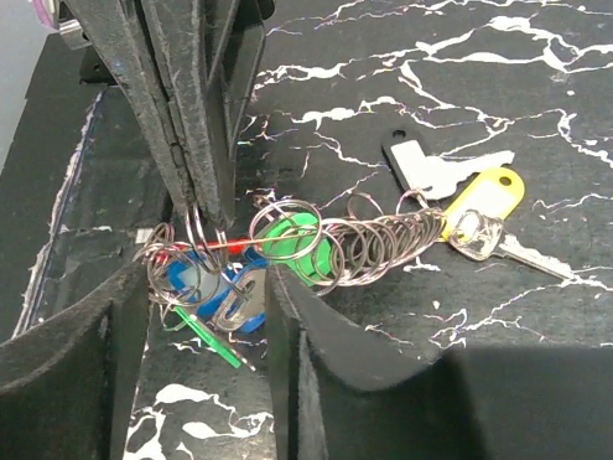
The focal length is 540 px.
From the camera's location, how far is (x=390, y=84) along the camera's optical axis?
314 millimetres

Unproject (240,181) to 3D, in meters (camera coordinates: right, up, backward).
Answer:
(-0.037, 0.027, -0.298)

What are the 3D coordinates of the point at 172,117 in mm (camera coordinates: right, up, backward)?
(-34, 29, -134)

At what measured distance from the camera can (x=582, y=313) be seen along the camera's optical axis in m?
0.245

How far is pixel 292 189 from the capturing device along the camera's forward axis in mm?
292

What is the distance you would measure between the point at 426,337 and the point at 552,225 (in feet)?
0.262

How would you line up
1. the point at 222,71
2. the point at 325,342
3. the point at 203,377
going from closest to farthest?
the point at 325,342 < the point at 222,71 < the point at 203,377

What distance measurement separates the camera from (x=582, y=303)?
0.247 meters

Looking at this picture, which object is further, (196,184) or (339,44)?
(339,44)

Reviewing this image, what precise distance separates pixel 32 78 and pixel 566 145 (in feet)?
1.127

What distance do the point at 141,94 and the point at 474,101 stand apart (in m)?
0.217

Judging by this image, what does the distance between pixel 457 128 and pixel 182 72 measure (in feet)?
0.650

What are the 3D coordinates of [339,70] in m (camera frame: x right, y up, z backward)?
(0.019, 0.096, -0.324)

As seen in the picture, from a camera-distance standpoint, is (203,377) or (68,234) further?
(68,234)

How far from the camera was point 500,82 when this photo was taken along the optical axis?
0.304 meters

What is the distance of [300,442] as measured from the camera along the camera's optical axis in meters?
0.073

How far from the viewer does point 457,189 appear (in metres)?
0.279

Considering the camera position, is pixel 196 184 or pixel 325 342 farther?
pixel 196 184

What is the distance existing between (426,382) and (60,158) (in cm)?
33.7

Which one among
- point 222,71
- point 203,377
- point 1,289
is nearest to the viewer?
point 222,71

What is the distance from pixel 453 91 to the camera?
306 mm

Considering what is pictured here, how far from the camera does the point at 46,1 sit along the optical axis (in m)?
0.400

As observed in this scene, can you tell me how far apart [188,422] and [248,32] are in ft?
0.561
